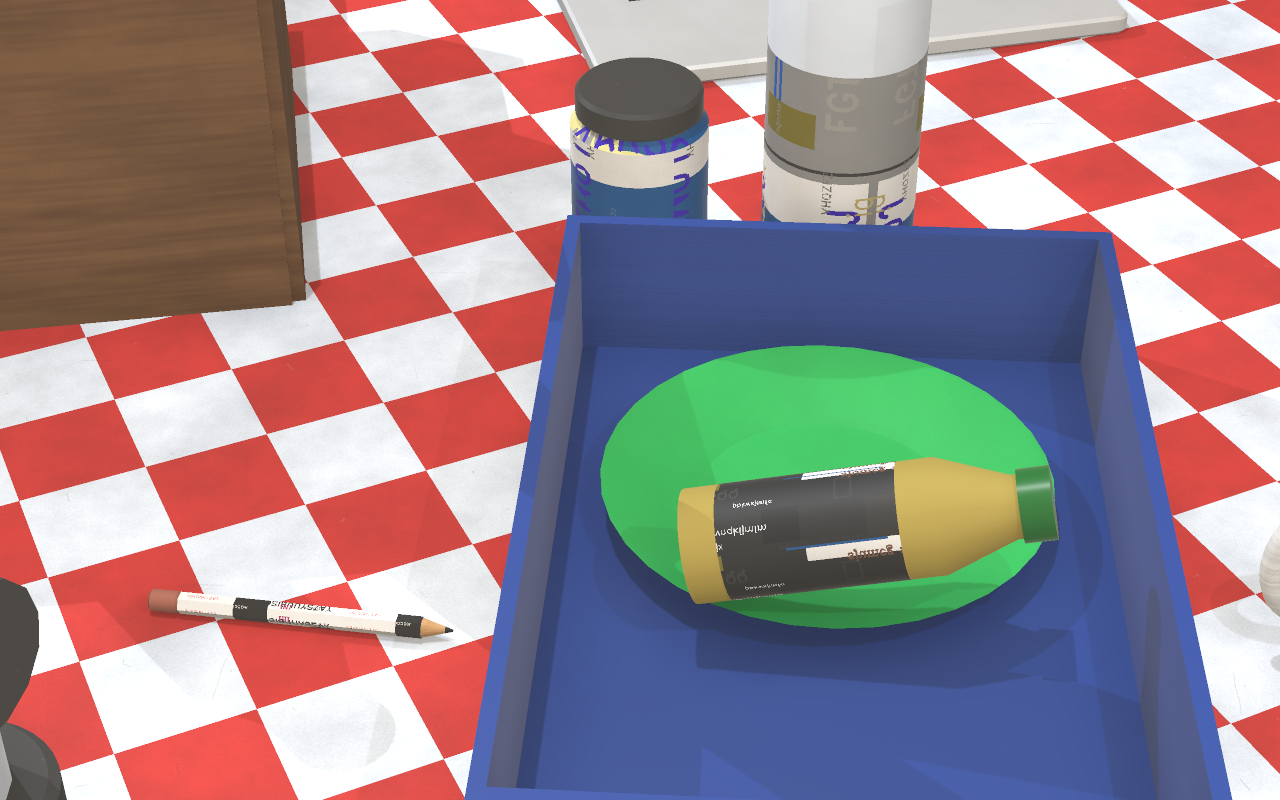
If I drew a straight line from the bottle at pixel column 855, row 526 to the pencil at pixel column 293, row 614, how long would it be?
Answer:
0.242 metres
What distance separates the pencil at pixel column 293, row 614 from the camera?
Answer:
0.898 metres
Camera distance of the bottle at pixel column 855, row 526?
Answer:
0.837 metres
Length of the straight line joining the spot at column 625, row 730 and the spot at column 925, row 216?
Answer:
0.427 metres
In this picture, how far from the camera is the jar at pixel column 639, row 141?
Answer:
1.051 metres
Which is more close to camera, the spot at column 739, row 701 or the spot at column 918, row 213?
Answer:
the spot at column 739, row 701
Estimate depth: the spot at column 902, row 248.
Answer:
1.019 metres
